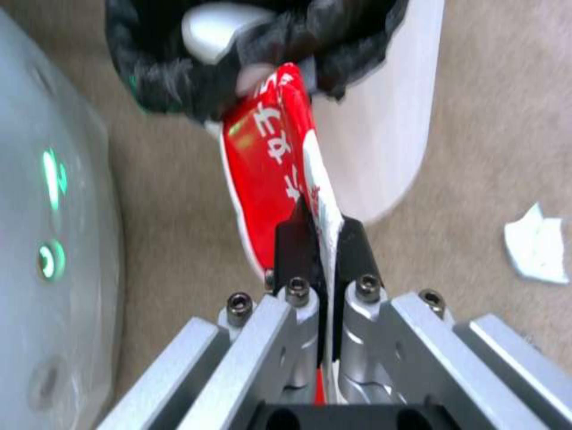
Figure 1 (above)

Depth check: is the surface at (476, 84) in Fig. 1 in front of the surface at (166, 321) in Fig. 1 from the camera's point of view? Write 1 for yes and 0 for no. 0
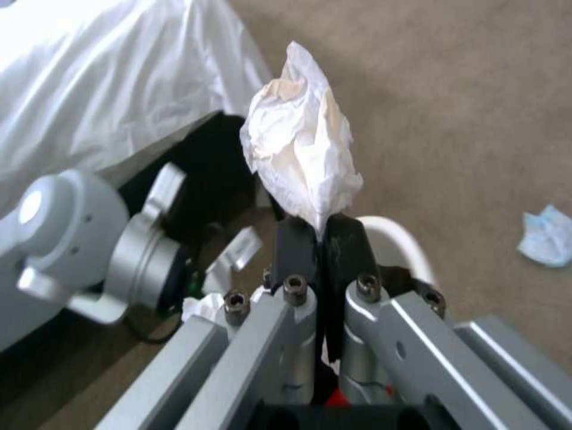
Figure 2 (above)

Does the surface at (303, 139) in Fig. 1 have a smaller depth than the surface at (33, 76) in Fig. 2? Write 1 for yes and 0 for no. 1
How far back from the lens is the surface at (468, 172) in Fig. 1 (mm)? 550 mm
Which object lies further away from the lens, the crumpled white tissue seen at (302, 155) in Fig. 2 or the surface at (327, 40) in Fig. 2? The surface at (327, 40) in Fig. 2
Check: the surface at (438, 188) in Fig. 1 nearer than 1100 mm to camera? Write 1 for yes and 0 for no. 1
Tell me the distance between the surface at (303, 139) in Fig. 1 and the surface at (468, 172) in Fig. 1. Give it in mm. 552 mm
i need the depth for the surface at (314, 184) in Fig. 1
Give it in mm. 112 mm
